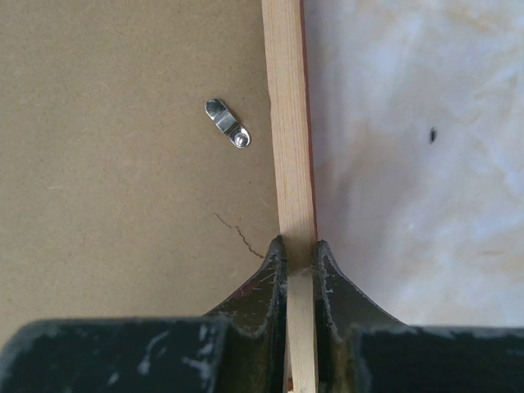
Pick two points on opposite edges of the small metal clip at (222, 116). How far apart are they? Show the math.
Physical size ~ 2.5 cm
Edge pixels: (208, 100), (246, 145)
Size in pixels = sqrt((246 - 208)**2 + (145 - 100)**2) = 59 px
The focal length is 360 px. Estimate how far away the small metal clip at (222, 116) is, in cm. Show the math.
Depth = focal length * physical size / size in pixels = 360 * 2.5 / 59 = 15.3 cm
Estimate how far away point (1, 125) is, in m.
0.157
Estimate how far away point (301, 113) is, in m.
0.132
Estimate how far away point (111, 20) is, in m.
0.146
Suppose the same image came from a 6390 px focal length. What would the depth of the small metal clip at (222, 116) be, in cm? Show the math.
Depth = focal length * physical size / size in pixels = 6390 * 2.5 / 59 = 270.8 cm
